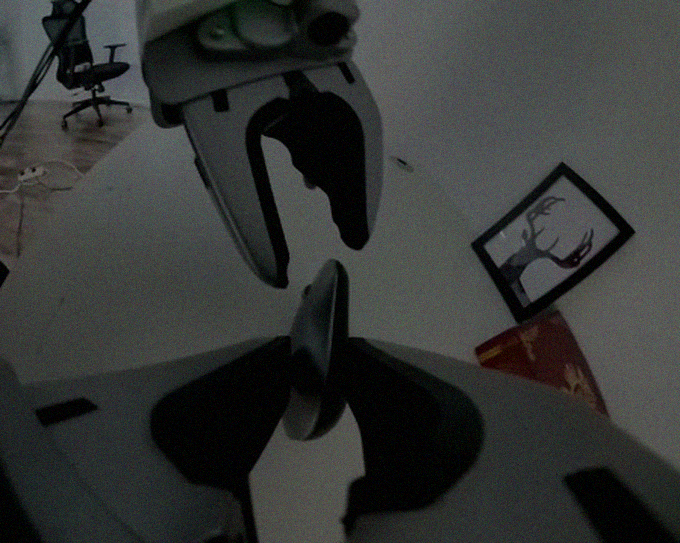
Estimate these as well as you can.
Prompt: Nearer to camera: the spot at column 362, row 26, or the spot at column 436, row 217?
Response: the spot at column 436, row 217

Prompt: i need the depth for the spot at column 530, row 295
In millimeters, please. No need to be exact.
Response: approximately 282 millimeters

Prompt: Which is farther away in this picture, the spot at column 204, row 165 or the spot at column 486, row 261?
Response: the spot at column 486, row 261

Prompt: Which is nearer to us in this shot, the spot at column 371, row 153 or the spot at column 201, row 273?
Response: the spot at column 371, row 153

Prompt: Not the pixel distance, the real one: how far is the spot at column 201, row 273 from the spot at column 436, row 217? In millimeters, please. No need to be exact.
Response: approximately 370 millimeters

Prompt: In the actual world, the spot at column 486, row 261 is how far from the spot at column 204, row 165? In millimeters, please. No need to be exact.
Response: approximately 400 millimeters

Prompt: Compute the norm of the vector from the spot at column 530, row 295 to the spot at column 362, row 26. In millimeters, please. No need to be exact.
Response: approximately 1605 millimeters

